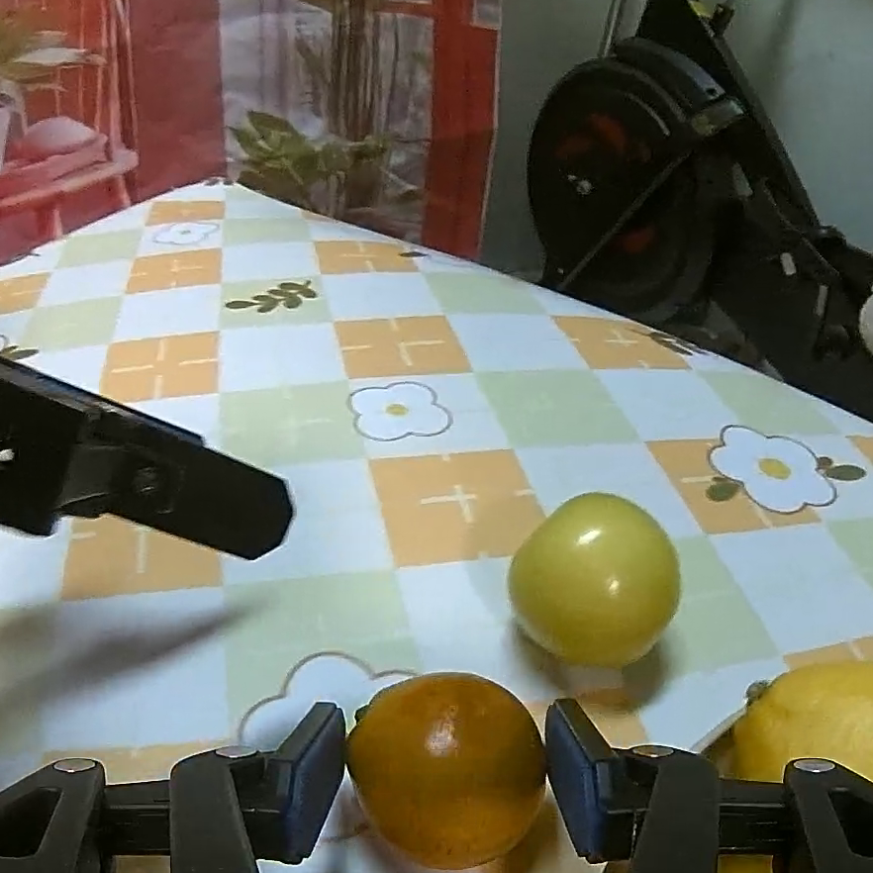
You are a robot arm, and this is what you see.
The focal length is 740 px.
The small round yellow fruit located at (x=597, y=580) has a depth from the camera of 0.182 m.
The exercise bike sits 0.988 m from the camera.
The small round yellow fruit located at (x=597, y=580) is approximately 0.043 m in width.
